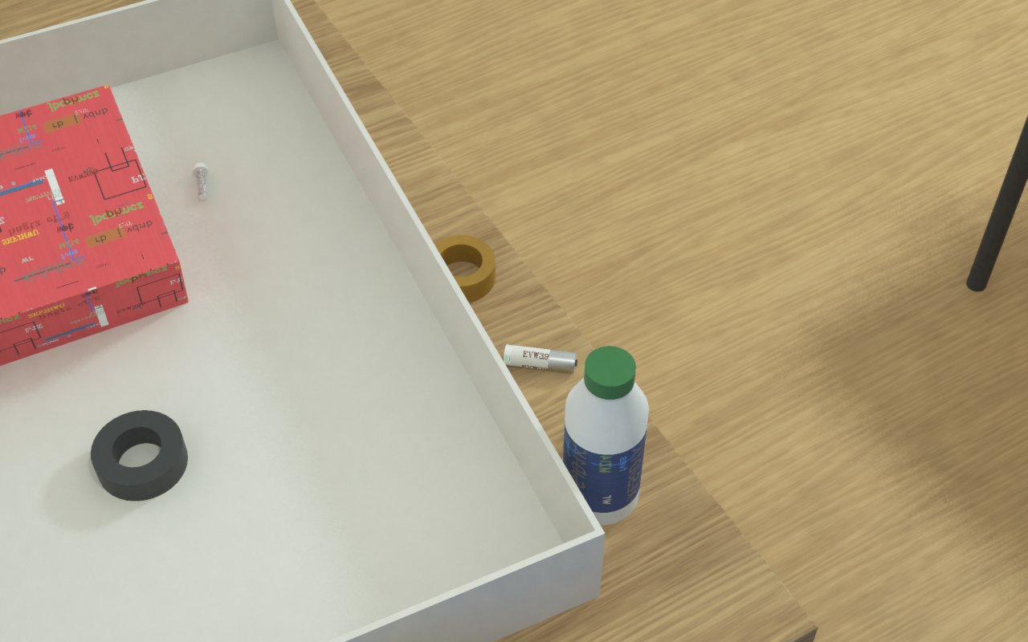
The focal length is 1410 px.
depth of the bolt at x=201, y=174
[A] 342.5cm
[B] 110.5cm
[C] 194.5cm
[D] 62.8cm
B
What's the distance from my viewpoint to the battery at x=540, y=359?
[A] 185.2cm
[B] 98.5cm
[C] 348.2cm
[D] 654.7cm
B
Compute the depth difference, the spot at x=454, y=140 minus the bottle at x=606, y=434.
[A] 138.2cm
[B] 86.6cm
[C] 54.2cm
[D] 34.0cm
A
Find the depth of the spot at x=727, y=469.
[A] 182.5cm
[B] 117.5cm
A
Between the spot at x=393, y=638 and the spot at x=169, y=162, what's closest to the camera?
[A] the spot at x=169, y=162
[B] the spot at x=393, y=638
B
